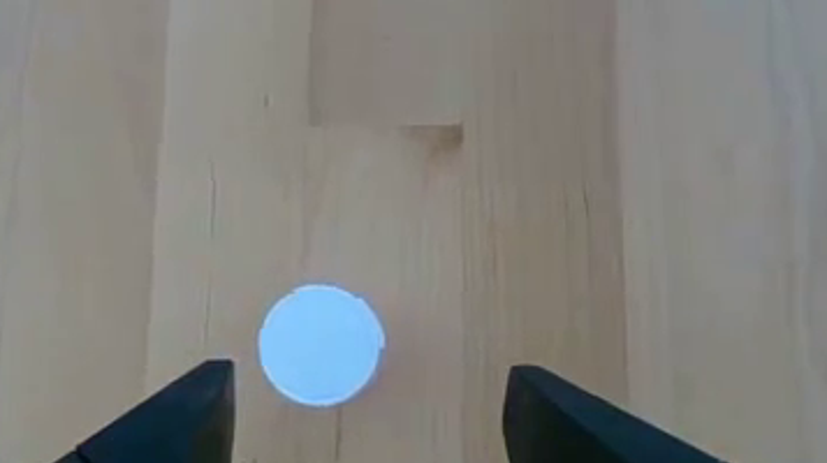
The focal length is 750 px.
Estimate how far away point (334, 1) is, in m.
0.24
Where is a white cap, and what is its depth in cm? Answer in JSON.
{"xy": [323, 336], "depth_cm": 16.3}
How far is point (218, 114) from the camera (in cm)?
23.7
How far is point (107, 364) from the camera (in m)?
0.23
